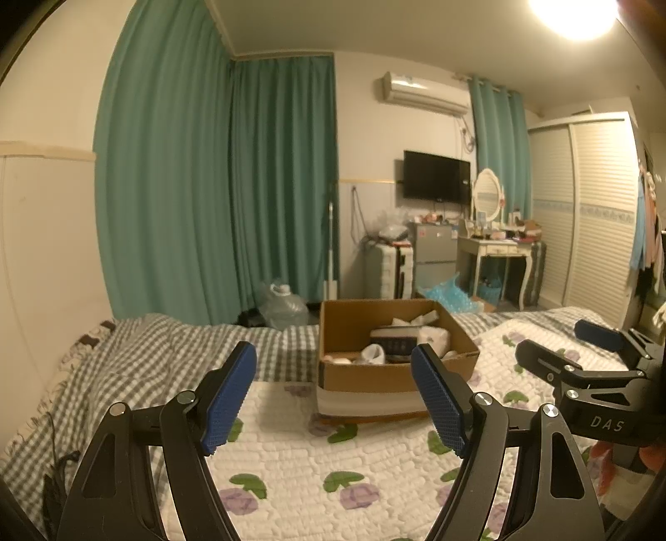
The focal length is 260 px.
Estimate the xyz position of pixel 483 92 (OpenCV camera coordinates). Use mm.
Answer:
(1637, -2017, 1823)

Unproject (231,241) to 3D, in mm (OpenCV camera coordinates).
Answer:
(-810, -320, 1971)

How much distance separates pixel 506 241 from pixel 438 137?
1.14 m

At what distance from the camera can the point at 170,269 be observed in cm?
100.6

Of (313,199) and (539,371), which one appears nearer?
(539,371)

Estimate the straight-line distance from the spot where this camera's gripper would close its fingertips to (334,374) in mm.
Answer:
166

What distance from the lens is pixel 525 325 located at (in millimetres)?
490

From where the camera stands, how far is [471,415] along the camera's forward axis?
0.07 m

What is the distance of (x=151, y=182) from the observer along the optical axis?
787 mm

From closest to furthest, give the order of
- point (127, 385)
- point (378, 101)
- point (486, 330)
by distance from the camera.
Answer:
1. point (127, 385)
2. point (486, 330)
3. point (378, 101)

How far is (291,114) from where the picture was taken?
6.069 feet

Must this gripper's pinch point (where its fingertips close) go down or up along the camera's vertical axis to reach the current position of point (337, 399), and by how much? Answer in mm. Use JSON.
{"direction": "down", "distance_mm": 111}

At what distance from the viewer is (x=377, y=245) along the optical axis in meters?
1.90

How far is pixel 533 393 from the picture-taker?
30.4 centimetres

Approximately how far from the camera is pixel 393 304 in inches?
17.85

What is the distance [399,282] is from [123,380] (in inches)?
70.92

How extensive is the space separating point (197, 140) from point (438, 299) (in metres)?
1.82

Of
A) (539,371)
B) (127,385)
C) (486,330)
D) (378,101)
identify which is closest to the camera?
(539,371)

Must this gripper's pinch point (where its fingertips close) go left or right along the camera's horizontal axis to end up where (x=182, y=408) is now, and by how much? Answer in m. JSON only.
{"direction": "left", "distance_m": 0.050}

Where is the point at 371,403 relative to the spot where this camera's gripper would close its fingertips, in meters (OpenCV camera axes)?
(0.051, 0.121, 0.166)

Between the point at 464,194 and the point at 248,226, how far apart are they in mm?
1973

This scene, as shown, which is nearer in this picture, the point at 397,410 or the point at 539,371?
the point at 539,371

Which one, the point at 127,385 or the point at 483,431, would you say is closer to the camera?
the point at 483,431

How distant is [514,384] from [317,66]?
258.5cm

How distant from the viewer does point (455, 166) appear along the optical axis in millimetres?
2008

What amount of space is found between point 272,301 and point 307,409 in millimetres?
1272

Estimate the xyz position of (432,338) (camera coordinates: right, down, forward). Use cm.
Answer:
(14.8, 8.4, 34.8)
